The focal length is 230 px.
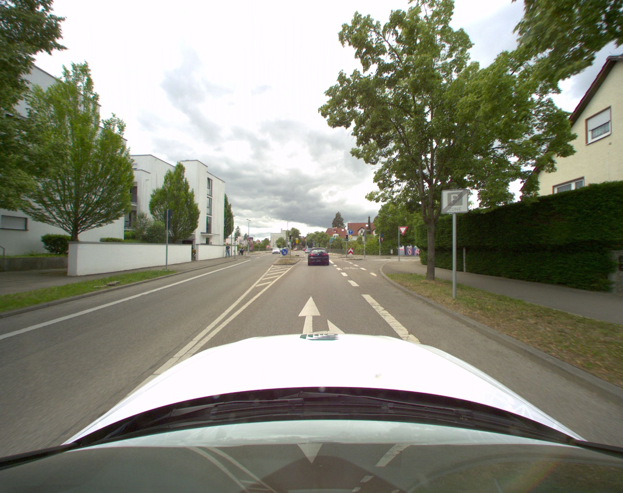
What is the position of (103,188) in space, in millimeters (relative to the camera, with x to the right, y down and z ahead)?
(-11699, -3065, 12838)

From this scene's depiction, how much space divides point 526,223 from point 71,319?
1340 centimetres

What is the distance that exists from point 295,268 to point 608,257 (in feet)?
43.5

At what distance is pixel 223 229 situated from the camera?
39354mm

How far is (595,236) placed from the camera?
6.26 m

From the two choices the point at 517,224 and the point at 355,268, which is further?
the point at 355,268

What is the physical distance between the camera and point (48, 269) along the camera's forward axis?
1300cm

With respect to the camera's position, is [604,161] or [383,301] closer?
[383,301]

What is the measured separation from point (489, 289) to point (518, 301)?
1.76m

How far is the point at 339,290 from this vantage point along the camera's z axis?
804 cm

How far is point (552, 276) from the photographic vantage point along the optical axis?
756 cm

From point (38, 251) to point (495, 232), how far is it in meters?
24.4

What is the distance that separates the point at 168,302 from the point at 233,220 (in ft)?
121

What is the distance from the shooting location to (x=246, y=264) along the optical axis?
2099 cm

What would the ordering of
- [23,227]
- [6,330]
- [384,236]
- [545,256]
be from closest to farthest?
[6,330], [545,256], [23,227], [384,236]

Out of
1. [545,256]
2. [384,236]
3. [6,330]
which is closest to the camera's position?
[6,330]

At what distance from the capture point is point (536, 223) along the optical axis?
7.82m

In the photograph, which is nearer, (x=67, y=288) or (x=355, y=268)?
(x=67, y=288)

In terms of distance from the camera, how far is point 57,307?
20.2 ft

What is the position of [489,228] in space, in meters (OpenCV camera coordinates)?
(7.26, -0.69, 9.74)

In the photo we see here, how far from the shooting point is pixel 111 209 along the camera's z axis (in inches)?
477

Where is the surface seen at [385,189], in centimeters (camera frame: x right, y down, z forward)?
(326, -256, 1086)

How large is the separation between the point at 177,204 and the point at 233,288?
65.2 ft
